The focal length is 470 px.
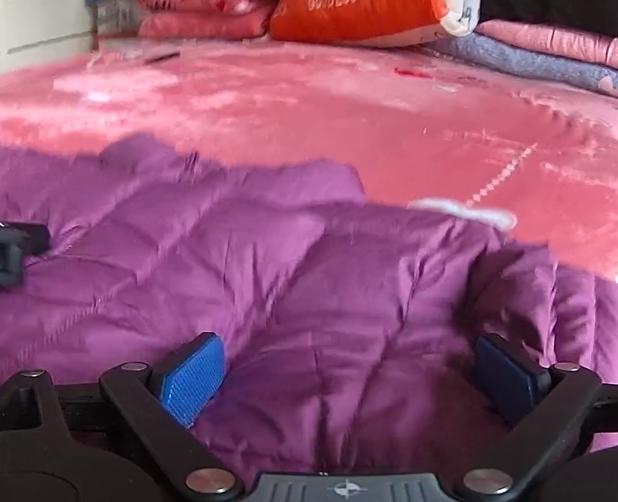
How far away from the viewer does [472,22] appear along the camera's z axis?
37.38 inches

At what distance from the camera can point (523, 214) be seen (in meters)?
0.349

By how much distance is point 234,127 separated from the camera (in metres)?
0.536

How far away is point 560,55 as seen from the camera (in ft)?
2.938

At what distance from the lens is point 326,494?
0.059 metres

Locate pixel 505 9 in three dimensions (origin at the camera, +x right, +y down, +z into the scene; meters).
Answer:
(0.435, -0.551, 0.932)

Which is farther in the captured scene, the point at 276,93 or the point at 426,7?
the point at 426,7

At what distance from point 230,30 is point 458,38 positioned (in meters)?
0.673

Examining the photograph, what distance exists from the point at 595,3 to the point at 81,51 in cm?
239.3

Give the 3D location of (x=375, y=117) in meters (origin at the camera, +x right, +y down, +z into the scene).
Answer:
(0.082, -0.170, 0.593)

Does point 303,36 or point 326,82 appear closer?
point 326,82

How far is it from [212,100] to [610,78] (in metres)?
0.826

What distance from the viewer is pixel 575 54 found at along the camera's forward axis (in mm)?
873

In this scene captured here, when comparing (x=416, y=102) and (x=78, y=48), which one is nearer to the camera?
(x=416, y=102)

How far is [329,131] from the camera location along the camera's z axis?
533mm

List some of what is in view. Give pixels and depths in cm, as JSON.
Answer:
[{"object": "pink bed", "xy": [353, 112], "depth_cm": 61.4}]

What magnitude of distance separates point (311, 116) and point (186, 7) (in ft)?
3.528

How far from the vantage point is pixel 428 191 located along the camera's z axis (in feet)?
1.275
